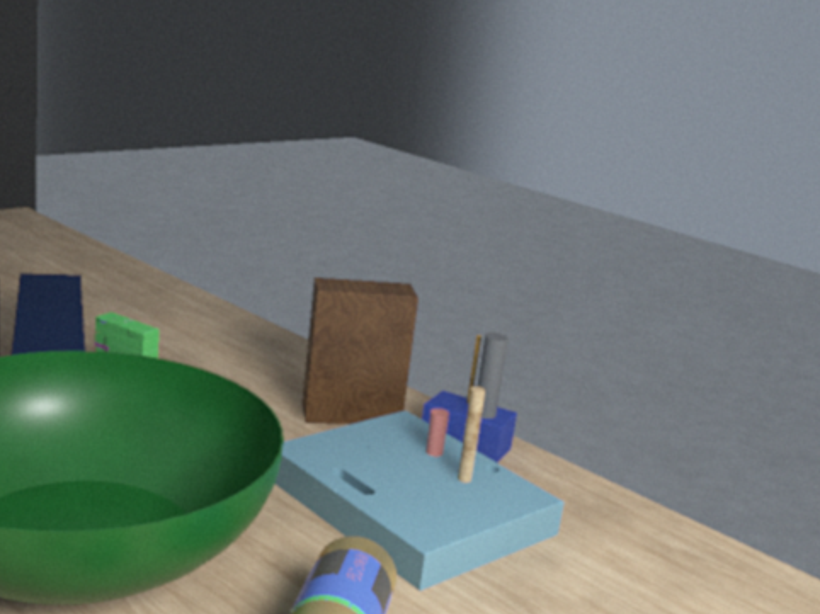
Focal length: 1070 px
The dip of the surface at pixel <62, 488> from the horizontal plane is 2 deg.
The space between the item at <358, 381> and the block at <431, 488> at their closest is 0.025 m.
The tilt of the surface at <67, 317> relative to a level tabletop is 0 deg.
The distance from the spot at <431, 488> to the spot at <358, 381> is 0.158 m.
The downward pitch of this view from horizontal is 18 deg.
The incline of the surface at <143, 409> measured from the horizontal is 61 deg.
